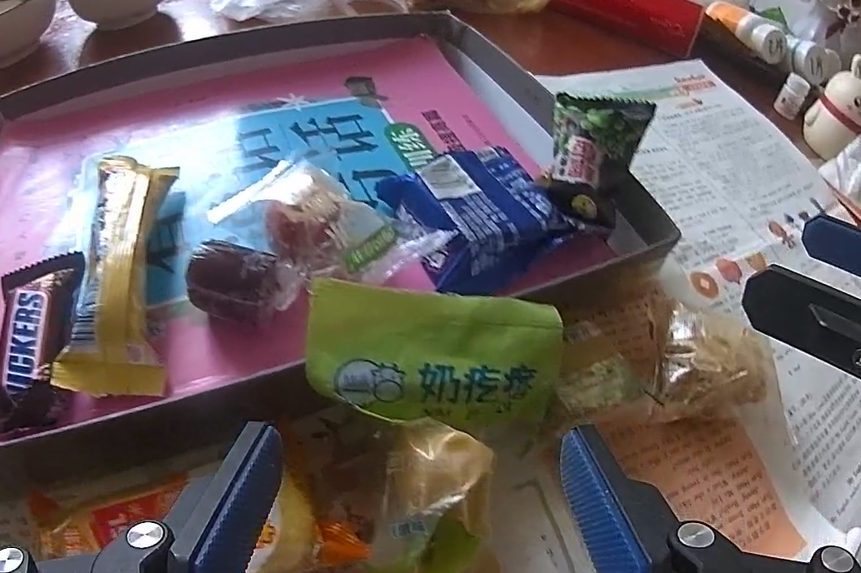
(1) When passing the blue packet at x=480, y=195 over to the yellow packet at x=110, y=357, does the object travel rightward in the photo?
Solution: no
(2) Would a gripper nudging the yellow packet at x=110, y=357 straight to the image's vertical midline push it right or left?
Solution: right
(3) If this photo were turned upside down, which would then appear lower in it: the green pouch or the blue packet at x=480, y=195?
Solution: the blue packet
